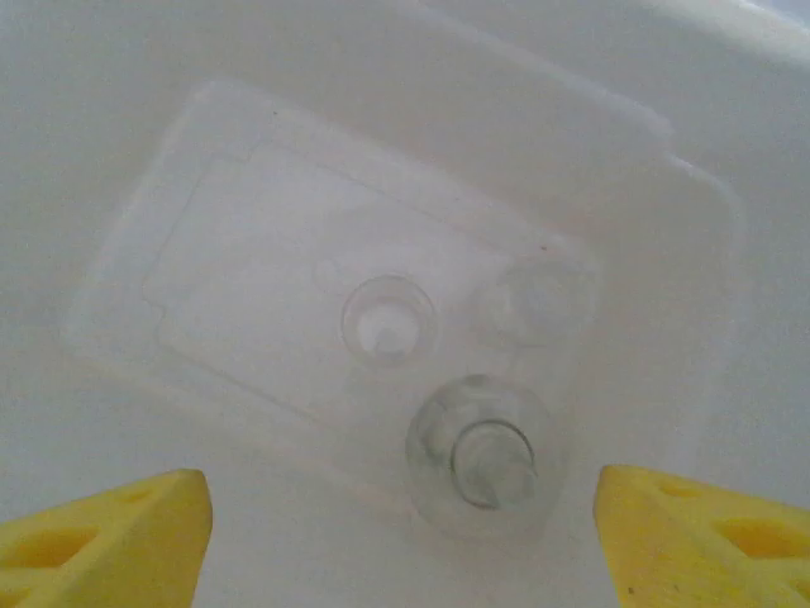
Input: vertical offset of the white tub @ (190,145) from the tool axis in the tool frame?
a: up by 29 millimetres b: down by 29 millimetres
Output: a
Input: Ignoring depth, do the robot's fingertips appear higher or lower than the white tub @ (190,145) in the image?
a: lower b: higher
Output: a
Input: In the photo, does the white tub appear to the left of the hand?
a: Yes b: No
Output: a
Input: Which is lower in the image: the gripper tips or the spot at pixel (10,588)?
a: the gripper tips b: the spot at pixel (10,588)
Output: b
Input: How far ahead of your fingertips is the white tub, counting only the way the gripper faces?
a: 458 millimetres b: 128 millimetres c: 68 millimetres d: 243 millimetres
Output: d
